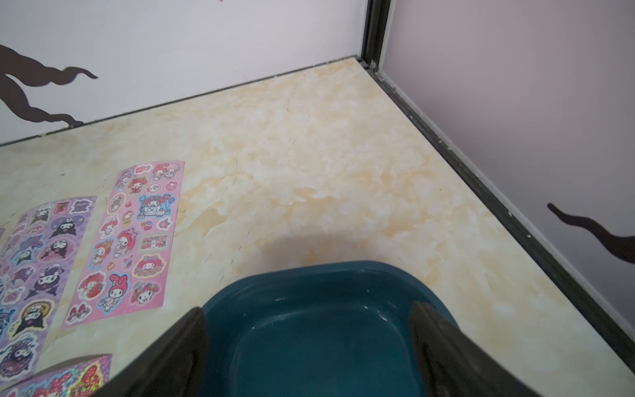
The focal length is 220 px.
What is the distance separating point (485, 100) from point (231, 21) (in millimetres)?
392

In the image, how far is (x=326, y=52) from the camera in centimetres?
43.9

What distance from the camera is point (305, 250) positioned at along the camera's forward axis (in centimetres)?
22.2

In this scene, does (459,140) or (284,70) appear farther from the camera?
(284,70)

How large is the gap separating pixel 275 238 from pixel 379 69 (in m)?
0.395

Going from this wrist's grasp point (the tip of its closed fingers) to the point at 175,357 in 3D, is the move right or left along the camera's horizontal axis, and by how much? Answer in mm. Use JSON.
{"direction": "left", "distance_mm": 47}

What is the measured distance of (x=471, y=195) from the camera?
243 millimetres

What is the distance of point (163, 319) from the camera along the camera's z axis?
0.196 m

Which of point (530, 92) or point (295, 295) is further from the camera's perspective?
point (530, 92)

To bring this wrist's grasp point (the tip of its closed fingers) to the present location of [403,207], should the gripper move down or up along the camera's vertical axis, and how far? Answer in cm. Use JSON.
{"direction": "up", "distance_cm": 3.4}

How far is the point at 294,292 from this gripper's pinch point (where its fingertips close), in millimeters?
83

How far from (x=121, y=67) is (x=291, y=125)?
0.973 ft

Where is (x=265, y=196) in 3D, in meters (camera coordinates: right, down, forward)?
(-0.052, 0.006, 0.261)

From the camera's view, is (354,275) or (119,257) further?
(119,257)

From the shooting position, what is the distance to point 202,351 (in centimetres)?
9.4

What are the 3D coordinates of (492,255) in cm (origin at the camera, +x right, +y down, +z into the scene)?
(17.1, 5.6, 20.7)

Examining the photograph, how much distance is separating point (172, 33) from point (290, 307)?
414mm

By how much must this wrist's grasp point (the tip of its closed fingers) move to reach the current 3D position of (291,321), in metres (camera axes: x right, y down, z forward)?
(-0.016, 0.049, 0.087)

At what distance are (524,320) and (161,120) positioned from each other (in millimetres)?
488

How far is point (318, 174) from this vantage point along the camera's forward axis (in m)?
0.274

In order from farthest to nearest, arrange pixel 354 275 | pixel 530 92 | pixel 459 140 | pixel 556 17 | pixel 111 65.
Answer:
pixel 111 65 → pixel 459 140 → pixel 530 92 → pixel 556 17 → pixel 354 275

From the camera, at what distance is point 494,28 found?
0.255 m

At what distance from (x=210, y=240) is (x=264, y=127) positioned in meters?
0.169

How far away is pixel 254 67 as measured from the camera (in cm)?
41.8

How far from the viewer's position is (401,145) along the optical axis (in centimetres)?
29.1

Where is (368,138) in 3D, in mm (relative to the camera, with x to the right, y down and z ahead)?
(80, -66, 302)

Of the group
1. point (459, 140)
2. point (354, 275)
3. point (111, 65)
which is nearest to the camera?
point (354, 275)
